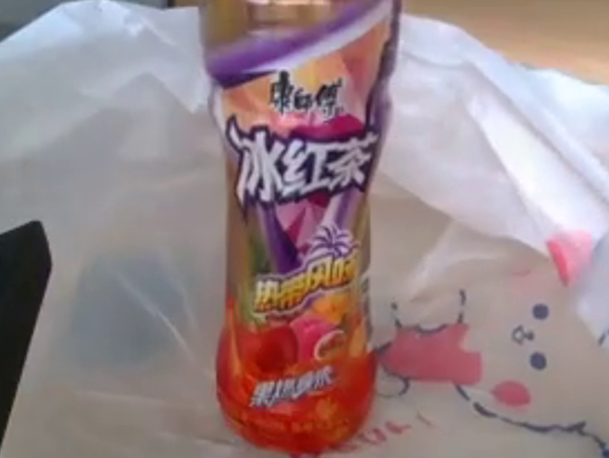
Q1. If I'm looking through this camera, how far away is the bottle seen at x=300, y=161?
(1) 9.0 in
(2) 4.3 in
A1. 1

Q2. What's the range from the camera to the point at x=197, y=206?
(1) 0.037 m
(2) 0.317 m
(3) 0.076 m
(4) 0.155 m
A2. 2

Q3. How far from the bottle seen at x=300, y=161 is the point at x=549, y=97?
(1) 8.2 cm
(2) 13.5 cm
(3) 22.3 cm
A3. 2

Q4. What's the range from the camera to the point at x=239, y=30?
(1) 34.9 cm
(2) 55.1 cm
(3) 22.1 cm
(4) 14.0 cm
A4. 3

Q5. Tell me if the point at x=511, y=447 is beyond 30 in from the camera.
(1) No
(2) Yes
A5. 1

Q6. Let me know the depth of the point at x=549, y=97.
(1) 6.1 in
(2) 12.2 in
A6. 2

